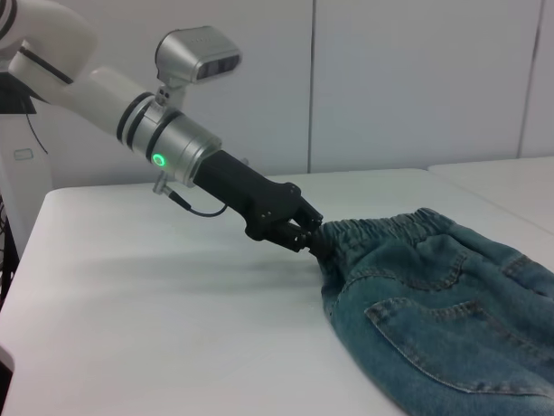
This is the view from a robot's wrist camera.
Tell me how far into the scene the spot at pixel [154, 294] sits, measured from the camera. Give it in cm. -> 49.7 centimetres
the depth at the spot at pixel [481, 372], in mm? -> 364 millimetres
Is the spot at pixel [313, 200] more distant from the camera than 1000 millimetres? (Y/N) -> N
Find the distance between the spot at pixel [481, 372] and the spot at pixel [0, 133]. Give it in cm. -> 152.5 centimetres
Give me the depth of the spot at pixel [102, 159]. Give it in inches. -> 31.6 inches
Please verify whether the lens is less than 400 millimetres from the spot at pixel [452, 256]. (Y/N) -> N
